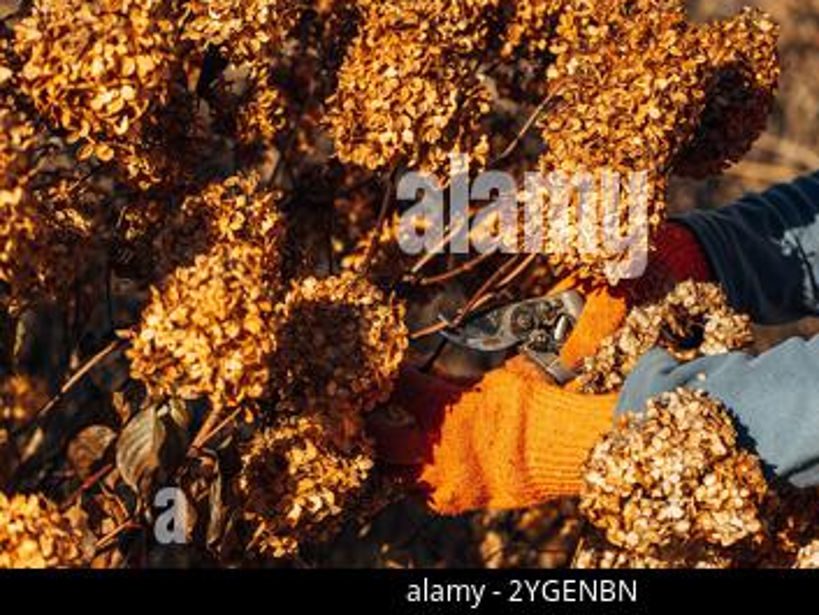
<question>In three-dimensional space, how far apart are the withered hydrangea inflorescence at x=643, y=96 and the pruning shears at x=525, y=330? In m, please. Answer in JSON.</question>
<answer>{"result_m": 0.22}</answer>
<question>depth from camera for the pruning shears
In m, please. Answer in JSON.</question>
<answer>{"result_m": 1.57}</answer>
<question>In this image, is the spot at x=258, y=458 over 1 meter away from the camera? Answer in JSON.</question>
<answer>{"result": true}</answer>
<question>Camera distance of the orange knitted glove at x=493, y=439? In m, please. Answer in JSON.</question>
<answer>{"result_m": 1.48}</answer>
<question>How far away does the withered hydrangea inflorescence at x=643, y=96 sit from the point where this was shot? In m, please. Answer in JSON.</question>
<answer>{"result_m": 1.46}</answer>
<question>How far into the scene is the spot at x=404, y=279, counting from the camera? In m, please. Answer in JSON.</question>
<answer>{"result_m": 1.64}</answer>
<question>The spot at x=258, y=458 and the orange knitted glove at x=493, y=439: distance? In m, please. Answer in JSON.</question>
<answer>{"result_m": 0.17}</answer>
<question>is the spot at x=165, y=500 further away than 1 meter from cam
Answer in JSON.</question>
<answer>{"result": true}</answer>
